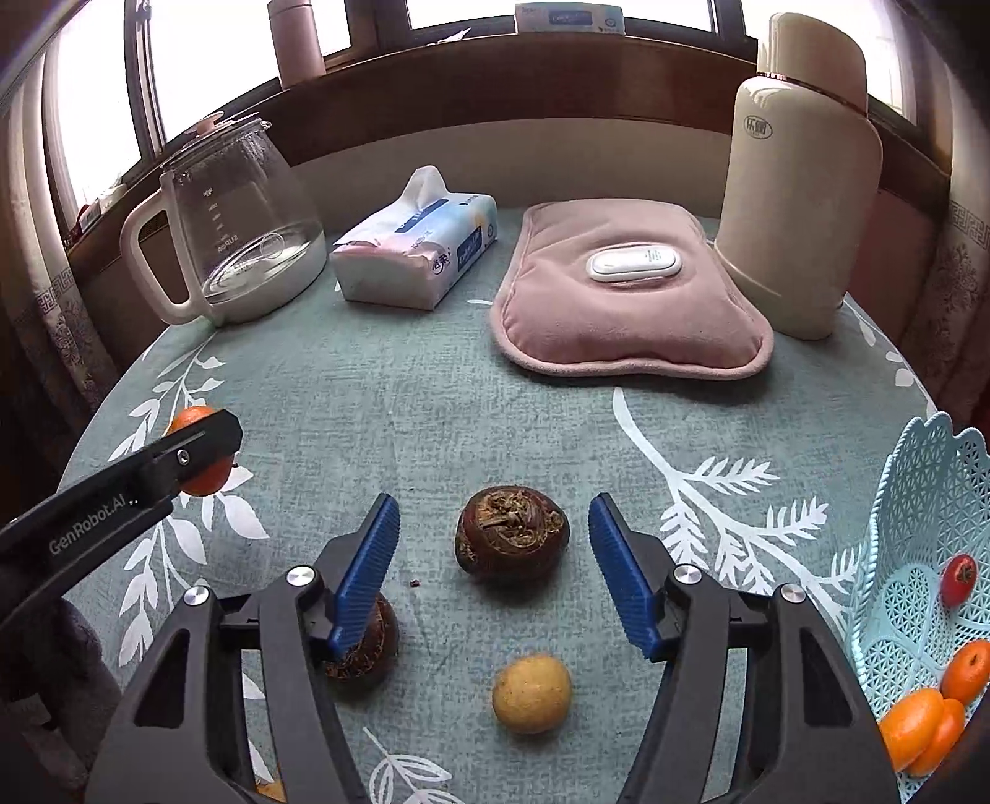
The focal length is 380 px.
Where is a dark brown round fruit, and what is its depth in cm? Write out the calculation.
Location: (513, 534)
Opposite edges: (456, 534), (568, 534)
Apparent span = 568 - 456 = 112 px
Real span ≈ 4.1 cm
Depth = focal length × real span / apparent span = 380 × 4.1 / 112 = 13.9 cm
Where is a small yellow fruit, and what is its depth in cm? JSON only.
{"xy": [531, 693], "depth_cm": 9.0}
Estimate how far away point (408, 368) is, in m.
0.219
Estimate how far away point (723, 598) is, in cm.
6.3
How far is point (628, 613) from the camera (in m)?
0.077
